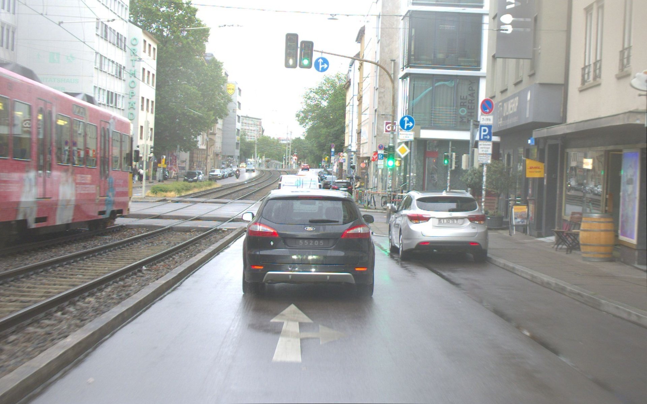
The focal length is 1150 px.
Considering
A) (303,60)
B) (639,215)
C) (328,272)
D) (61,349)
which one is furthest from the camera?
(303,60)

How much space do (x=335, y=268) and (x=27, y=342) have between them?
474cm

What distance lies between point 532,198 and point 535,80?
540 cm

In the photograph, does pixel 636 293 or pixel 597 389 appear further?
pixel 636 293

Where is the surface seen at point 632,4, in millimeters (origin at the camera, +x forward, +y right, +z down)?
(23850, 6414, -3968)

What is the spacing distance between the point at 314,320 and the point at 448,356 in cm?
297

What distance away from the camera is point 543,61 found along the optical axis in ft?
106

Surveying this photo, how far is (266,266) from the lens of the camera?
14.8 metres

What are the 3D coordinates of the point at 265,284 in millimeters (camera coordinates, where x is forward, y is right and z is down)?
(14798, -722, 1110)

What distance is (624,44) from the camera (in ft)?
80.5

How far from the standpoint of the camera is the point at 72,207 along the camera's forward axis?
85.6ft

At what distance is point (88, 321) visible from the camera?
1255 centimetres

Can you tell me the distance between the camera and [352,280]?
576 inches

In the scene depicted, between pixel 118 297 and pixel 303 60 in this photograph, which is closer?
pixel 118 297

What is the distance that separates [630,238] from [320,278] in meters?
9.99

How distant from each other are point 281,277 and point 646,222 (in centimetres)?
931

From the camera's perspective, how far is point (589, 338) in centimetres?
1244

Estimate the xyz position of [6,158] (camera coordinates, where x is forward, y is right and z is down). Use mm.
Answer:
(20296, -5525, -695)

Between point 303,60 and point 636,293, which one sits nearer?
point 636,293

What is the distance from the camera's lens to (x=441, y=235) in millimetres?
23409

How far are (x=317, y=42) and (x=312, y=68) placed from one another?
3.31ft

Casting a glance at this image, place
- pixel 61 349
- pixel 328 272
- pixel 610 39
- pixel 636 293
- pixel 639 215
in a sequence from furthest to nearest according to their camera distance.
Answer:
pixel 610 39 → pixel 639 215 → pixel 636 293 → pixel 328 272 → pixel 61 349

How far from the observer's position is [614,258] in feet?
74.5
